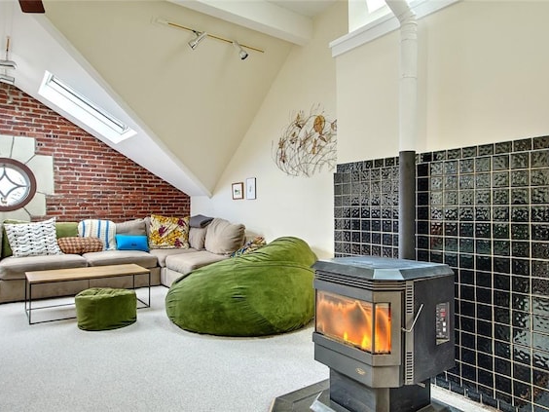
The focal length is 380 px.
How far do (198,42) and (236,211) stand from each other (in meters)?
2.37

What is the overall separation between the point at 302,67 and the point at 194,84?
1.21m

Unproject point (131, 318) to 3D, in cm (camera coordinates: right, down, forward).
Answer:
(-127, 99, 338)

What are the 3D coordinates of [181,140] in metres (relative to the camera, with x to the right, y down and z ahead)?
(-1.18, -0.83, 4.81)

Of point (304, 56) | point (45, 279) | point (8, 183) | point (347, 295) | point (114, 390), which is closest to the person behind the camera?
point (347, 295)

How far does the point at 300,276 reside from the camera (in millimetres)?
3282

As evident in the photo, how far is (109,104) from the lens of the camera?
427 centimetres

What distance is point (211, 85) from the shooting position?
14.2ft

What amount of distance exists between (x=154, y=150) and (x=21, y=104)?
6.78 feet

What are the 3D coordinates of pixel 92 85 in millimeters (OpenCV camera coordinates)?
(-1890, -1257, 3964)

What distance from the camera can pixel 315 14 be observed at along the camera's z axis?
12.7ft

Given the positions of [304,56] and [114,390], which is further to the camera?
[304,56]

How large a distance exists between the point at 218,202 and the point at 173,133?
1.46m

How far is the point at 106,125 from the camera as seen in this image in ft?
18.4

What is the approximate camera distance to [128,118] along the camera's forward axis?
433 centimetres

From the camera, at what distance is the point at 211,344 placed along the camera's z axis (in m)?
2.86

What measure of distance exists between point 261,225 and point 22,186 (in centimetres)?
342

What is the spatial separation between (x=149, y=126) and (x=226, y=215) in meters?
1.76

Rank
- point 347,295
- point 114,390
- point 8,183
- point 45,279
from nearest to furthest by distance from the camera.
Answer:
point 347,295
point 114,390
point 45,279
point 8,183

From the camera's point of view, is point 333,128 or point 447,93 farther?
point 333,128

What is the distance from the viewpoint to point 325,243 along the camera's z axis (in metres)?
3.81

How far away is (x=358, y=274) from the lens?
1.70 metres

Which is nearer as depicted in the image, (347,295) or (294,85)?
(347,295)
